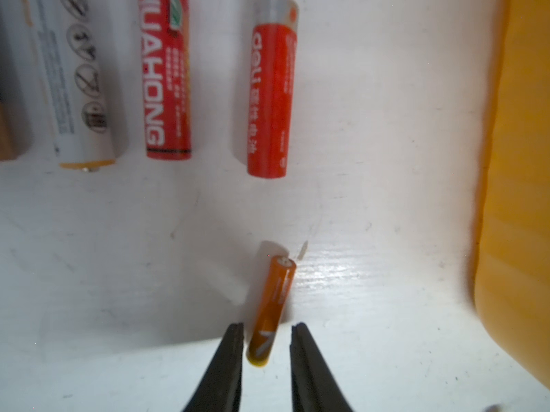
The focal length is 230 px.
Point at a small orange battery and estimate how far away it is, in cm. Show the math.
Pixel: (274, 296)
Edges: (256, 366), (285, 256)
Apparent span = sqrt((285 - 256)^2 + (366 - 256)^2) = 114 px
True span ≈ 4.3 cm
Depth = focal length * true span / apparent span = 230 * 4.3 / 114 = 8.7 cm
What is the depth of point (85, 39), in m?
0.061
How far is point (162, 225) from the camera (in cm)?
8.4
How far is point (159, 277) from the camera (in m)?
0.089
